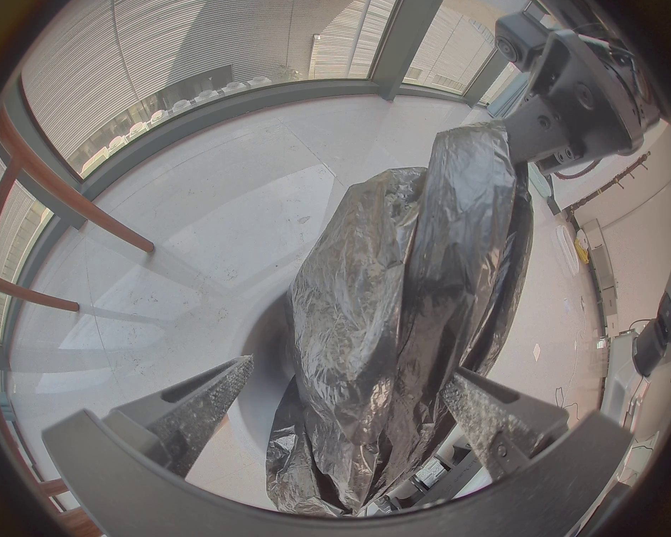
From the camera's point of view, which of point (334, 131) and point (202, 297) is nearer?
point (202, 297)

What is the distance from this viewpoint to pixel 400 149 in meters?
0.626

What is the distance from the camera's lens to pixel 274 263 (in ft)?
1.307

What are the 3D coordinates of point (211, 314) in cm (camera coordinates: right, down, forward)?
(-26.4, 9.7, 33.6)

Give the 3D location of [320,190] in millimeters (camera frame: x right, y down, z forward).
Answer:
(-40, -217, 483)

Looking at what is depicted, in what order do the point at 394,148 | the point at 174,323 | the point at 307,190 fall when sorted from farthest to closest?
the point at 394,148 > the point at 307,190 > the point at 174,323

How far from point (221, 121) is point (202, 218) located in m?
0.439

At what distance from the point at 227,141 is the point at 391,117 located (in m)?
0.743

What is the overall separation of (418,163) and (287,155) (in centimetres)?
49.7

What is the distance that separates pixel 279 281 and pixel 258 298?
0.058m

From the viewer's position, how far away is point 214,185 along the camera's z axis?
1.377 feet

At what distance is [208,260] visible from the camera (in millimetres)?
366

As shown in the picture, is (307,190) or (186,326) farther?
(307,190)

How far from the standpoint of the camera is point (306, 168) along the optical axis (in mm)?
496

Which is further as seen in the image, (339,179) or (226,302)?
(339,179)

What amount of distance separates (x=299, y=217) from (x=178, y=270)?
32.2 cm

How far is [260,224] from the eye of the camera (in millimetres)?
417

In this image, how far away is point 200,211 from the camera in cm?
39.2

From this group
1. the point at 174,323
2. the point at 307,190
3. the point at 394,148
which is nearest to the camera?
the point at 174,323

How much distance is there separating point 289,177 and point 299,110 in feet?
1.275

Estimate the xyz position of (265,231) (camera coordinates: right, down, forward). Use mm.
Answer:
(-167, -88, 415)

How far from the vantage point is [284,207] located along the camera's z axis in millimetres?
444

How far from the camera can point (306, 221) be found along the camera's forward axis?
44.5 centimetres
